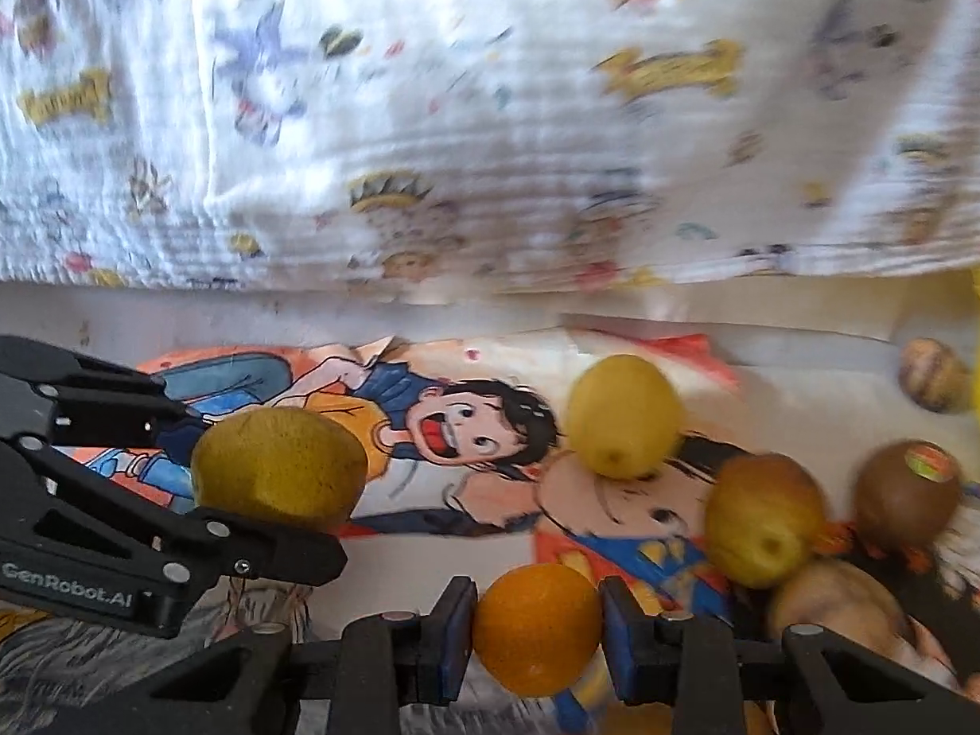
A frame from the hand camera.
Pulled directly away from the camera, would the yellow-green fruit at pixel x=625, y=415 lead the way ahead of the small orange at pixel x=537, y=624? yes
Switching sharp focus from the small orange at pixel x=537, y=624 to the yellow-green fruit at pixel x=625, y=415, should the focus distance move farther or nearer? farther
